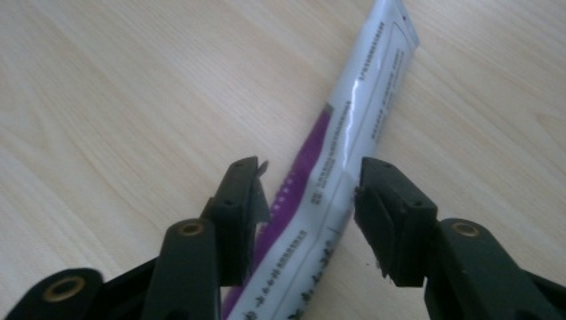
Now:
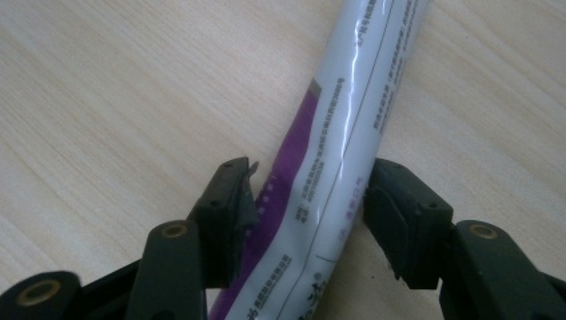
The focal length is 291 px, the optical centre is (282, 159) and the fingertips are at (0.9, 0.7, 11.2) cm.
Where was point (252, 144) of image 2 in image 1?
[274, 152]
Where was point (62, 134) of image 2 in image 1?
[117, 134]
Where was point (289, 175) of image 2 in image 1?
[306, 171]
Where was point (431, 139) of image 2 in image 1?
[414, 157]
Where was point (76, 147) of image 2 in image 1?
[128, 145]
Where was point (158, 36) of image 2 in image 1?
[203, 66]
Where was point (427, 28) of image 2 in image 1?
[410, 76]
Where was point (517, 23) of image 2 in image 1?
[475, 78]
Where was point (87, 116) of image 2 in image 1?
[140, 122]
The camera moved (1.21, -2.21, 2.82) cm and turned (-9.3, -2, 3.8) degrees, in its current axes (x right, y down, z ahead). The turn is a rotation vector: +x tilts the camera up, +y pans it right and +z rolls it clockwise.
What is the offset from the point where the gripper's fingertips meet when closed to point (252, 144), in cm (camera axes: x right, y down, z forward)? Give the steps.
Same point in image 1: (274, 152)
Lens distortion: small
Without the rotation = (274, 152) rotated by (9.3, 2, -3.8) degrees = (282, 104)
Disparity in y = 104 − 144 = -40 px
Pixels from centre = 104 − 159 = -55 px
Depth = (focal length × move down − pixels from centre × move ahead) / disparity = (291 × (-2.21) − (-55) × 2.82) / (-40) = (-643.11 − (-155.1)) / (-40) = -488.01 / (-40) = 12.2 cm
Right of the camera = (x − centre x) × depth / focal length = (252 − 282) × 12.2 / 291 = -1.3 cm
Down from the camera = (y − centre y) × depth / focal length = (144 − 159) × 12.2 / 291 = -0.6 cm
From the fingertips = (right, down, depth) − fingertips = (-1.3, -0.6, 12.2) − (0.9, 0.7, 11.2) = (-2.2, -1.3, 1.0) cm
Between the fingers? maybe
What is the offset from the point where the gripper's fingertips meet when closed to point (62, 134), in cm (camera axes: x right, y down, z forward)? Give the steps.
Same point in image 1: (117, 134)
Lens distortion: small
Without the rotation = (117, 134) rotated by (9.3, 2, -3.8) degrees = (124, 97)
Disparity in x = 124 − 62 = 62 px
Pixels from centre = 124 − 282 = -158 px
Depth = (focal length × move right − pixels from centre × move ahead) / disparity = (291 × 1.21 − (-158) × 2.82) / 62 = (352.11 − (-445.56)) / 62 = 797.67 / 62 = 12.9 cm
Right of the camera ≈ -9.9 cm
Down from the camera ≈ -1.2 cm
From the fingertips = (right, down, depth) − fingertips = (-9.9, -1.2, 12.9) − (0.9, 0.7, 11.2) = (-10.8, -1.9, 1.7) cm
Between the fingers? no
